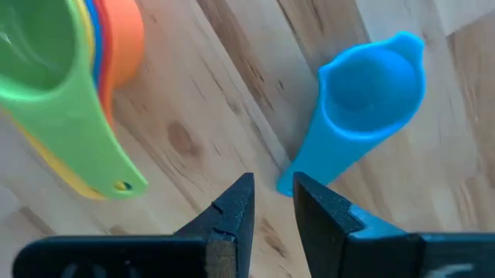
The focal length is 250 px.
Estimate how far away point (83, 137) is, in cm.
12.5
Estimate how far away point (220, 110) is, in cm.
18.6
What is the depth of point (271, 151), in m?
0.198
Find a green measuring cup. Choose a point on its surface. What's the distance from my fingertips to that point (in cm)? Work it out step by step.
Where the fingertips would meet: pixel (276, 182), depth: about 10.9 cm
Green measuring cup: pixel (49, 96), depth: about 11.6 cm
Ahead = object depth - fingertip depth = 11.6 - 10.9 = 0.7 cm
Right of the fingertips: about -10.5 cm
Down from the fingertips: about -3.9 cm
Total distance = sqrt(ahead^2 + right^2 + down^2) = sqrt(0.7^2 + (-10.5)^2 + (-3.9)^2) = 11.2 cm
